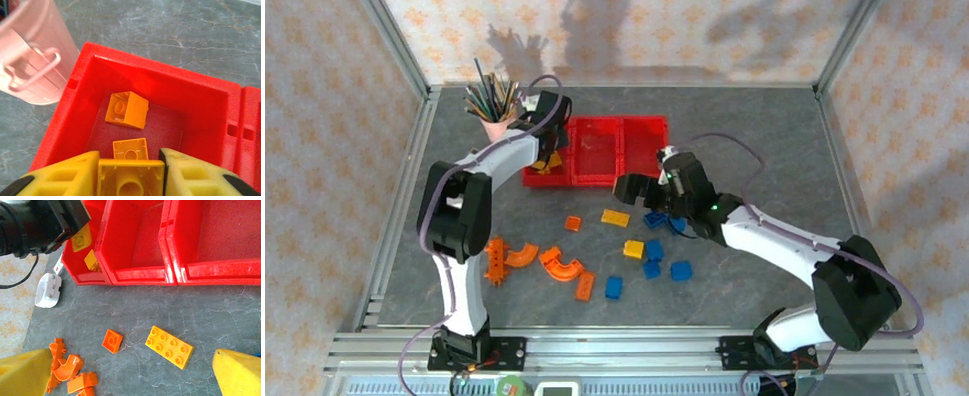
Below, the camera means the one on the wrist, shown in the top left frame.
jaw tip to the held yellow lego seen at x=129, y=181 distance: 19 millimetres
